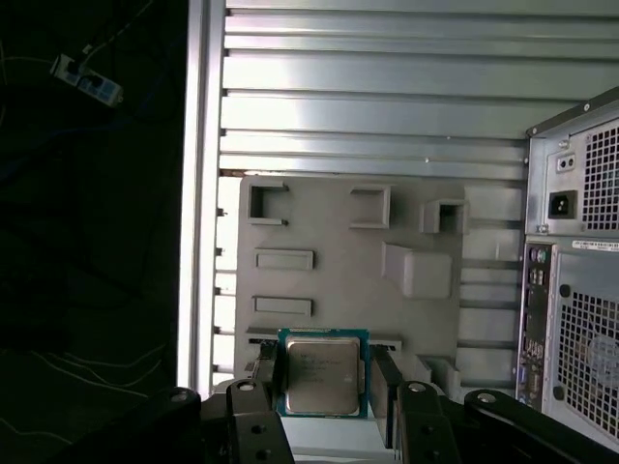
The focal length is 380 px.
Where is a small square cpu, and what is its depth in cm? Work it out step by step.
Location: (325, 360)
Edges: (322, 415), (323, 330)
Size in pixels = sqrt((323 - 322)^2 + (415 - 330)^2) = 85 px
Actual size ≈ 3.4 cm
Depth = focal length * actual size / size in pixels = 380 * 3.4 / 85 = 15.2 cm
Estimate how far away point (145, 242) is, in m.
1.248
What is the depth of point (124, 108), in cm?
123.1
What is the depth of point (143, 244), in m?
1.248
